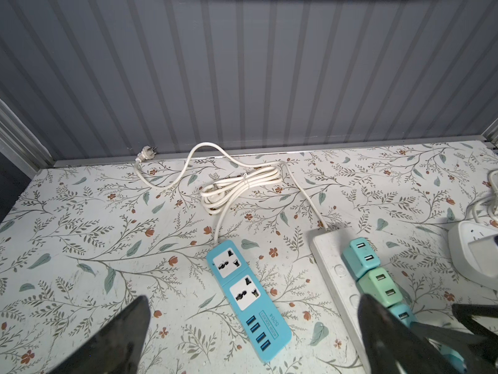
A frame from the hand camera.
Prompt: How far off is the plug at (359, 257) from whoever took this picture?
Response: Roughly 284 millimeters.

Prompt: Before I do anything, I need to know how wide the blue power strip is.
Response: Roughly 49 millimeters.

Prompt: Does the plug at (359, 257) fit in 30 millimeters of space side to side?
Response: No.

